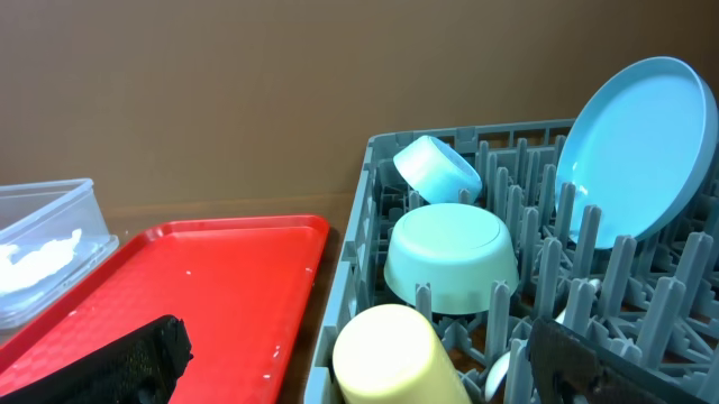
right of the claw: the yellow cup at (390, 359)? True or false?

True

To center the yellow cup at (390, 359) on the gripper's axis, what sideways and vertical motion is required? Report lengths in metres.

In gripper coordinates, pointing the fingers straight at the yellow cup at (390, 359) calls for a shift of 0.016m to the right and 0.068m down.

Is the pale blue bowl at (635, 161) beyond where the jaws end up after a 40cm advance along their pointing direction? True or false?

False

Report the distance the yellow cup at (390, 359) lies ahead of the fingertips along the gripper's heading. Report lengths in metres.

It's 0.053m.

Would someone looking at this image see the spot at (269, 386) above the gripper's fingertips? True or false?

False.

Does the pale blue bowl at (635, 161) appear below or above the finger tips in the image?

The pale blue bowl at (635, 161) appears above the finger tips in the image.

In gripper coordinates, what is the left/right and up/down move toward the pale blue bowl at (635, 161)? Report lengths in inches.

Move the gripper 10.5in to the right and 1.5in down.

